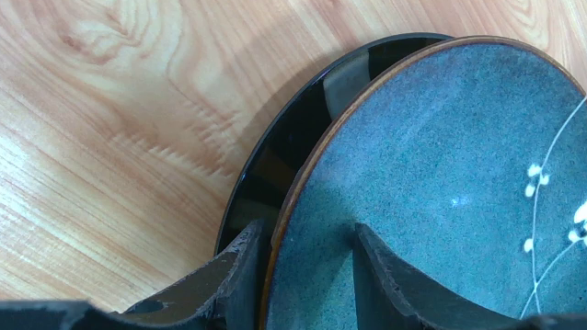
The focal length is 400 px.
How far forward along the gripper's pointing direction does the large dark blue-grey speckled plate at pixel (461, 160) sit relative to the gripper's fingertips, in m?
Around 0.04 meters.

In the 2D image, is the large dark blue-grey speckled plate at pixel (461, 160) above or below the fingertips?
Above.

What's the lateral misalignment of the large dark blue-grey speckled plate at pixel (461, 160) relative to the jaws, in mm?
Right 65 millimeters.

